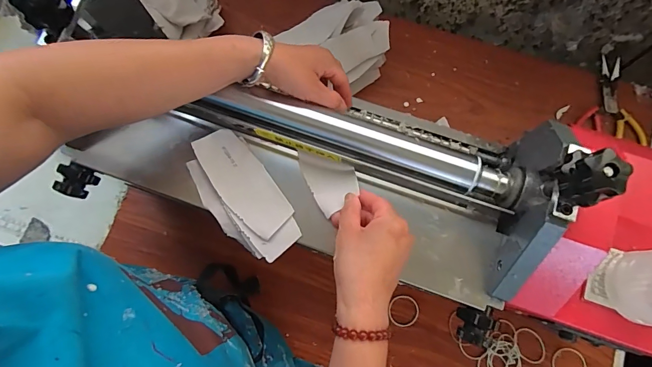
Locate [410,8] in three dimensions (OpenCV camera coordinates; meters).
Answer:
(0.183, -0.377, 0.806)

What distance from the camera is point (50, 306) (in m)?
0.211

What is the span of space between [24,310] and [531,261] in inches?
15.43

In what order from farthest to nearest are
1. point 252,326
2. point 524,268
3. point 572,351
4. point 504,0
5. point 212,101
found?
point 504,0 → point 572,351 → point 252,326 → point 212,101 → point 524,268

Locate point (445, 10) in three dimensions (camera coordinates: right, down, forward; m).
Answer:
(0.250, -0.361, 0.782)

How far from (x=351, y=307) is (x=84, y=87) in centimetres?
29.1

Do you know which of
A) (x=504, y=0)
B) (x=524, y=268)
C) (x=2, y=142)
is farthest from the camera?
(x=504, y=0)

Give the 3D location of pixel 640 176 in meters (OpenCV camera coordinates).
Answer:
(0.360, -0.008, 0.429)

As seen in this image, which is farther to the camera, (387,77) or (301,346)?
(387,77)

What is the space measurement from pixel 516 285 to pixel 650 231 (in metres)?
0.172

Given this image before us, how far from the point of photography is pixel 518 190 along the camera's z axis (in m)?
0.385

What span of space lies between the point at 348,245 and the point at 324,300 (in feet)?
0.912

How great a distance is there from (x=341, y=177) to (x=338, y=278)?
0.424 ft

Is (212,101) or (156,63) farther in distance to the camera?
(212,101)

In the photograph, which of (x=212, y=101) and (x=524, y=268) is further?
(x=212, y=101)

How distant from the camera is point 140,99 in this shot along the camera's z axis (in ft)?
1.150

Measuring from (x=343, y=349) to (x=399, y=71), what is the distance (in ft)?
1.649

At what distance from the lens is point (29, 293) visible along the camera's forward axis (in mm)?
208

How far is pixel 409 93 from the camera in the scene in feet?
2.169

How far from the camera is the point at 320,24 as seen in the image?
0.610 m

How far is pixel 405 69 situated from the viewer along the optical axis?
0.668 metres

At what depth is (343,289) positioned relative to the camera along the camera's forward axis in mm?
323

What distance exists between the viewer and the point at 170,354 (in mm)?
254
